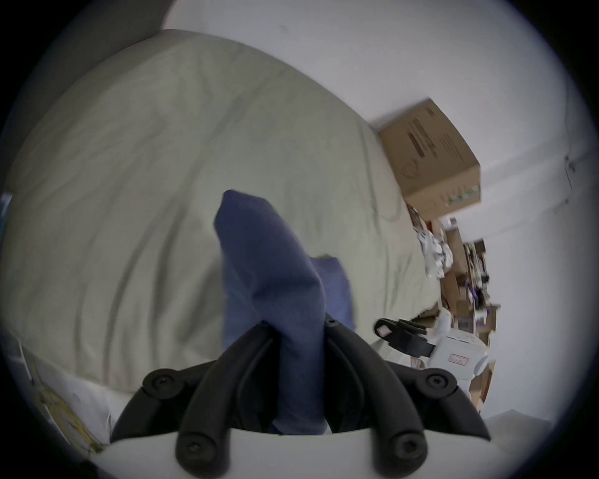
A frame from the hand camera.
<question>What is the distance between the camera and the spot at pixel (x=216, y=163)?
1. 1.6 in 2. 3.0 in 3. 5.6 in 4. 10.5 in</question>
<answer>4</answer>
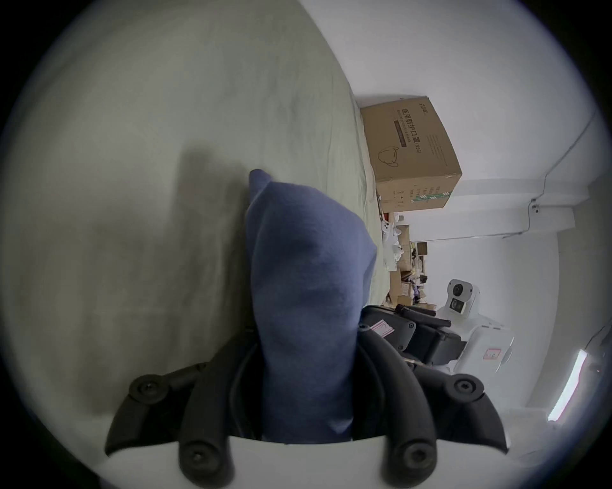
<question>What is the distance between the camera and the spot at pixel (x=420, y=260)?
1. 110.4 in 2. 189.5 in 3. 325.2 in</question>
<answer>1</answer>
